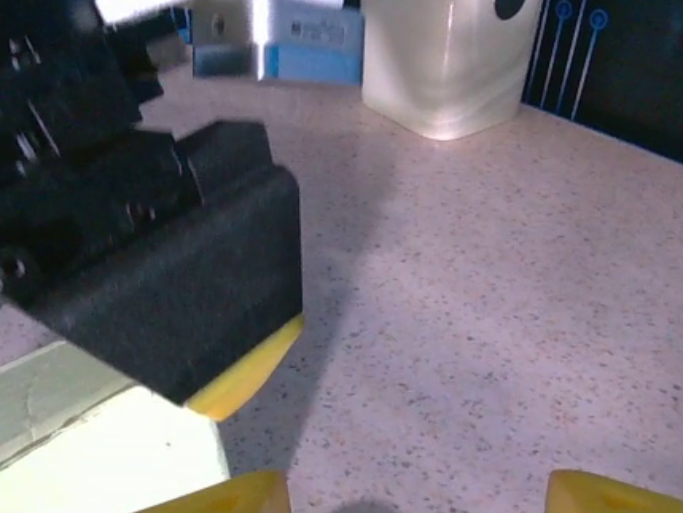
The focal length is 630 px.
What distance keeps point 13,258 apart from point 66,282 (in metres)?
0.010

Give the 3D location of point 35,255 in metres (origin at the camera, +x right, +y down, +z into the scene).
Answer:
(-0.055, 0.000, 0.119)

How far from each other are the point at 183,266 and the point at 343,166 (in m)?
0.371

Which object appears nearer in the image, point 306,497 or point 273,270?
point 273,270

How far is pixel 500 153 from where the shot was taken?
0.515m

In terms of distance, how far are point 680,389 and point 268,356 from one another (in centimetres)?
25.1

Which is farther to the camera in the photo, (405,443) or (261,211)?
(405,443)

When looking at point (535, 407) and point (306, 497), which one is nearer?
point (306, 497)

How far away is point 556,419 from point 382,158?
0.274m

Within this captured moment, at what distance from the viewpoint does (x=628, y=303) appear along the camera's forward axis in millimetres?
359

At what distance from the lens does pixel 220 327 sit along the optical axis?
0.454 feet

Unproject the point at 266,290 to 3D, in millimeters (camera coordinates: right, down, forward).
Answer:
(-17, 8, 144)

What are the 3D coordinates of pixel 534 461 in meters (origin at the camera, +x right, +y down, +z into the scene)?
(0.087, 0.092, 0.271)

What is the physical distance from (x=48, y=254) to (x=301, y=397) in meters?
0.198

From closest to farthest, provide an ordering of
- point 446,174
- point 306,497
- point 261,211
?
point 261,211 → point 306,497 → point 446,174

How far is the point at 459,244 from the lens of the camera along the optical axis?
408 mm

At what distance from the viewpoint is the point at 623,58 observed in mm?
550

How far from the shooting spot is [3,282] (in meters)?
0.113

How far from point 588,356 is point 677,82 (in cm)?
32.9

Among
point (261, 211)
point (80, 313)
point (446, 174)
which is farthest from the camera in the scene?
point (446, 174)

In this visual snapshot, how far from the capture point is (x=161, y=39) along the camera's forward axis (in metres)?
0.144

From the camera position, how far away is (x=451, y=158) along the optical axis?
0.505 m

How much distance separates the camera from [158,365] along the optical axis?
0.428 ft
